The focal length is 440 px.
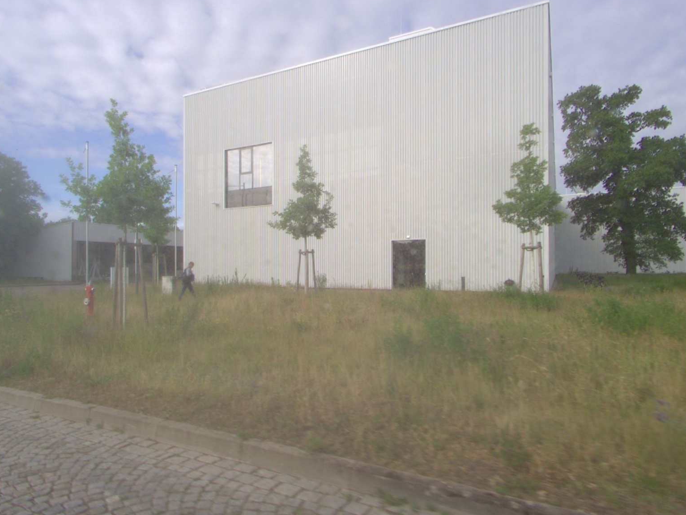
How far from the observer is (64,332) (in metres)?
7.89

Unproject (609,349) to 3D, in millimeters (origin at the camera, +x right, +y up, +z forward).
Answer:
(3688, -1239, 6364)

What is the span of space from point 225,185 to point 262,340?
84.0 ft

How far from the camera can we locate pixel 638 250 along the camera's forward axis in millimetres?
54198

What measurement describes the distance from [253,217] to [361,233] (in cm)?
837

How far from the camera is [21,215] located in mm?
41795

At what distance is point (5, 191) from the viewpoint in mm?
38595

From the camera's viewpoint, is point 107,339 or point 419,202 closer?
point 107,339

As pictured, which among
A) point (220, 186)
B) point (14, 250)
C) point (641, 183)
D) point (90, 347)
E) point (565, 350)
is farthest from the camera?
point (641, 183)

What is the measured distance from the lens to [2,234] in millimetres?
40333

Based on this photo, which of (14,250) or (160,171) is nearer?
(160,171)

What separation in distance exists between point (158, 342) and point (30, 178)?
5197cm

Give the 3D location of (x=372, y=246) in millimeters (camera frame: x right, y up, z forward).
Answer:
(1723, 660, 26977)

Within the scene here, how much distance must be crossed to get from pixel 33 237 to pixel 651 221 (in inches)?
2649

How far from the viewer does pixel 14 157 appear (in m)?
44.8

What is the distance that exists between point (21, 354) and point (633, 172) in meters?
59.4

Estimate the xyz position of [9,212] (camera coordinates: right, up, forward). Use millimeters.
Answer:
(-30975, 4014, 38854)

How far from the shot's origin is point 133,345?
6.54m

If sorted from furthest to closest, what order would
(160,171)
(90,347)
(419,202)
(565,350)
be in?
(419,202) → (160,171) → (90,347) → (565,350)

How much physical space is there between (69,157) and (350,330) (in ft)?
22.7

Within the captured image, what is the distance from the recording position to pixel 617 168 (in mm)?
55924

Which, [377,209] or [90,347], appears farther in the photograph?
[377,209]

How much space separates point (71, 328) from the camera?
7.91m
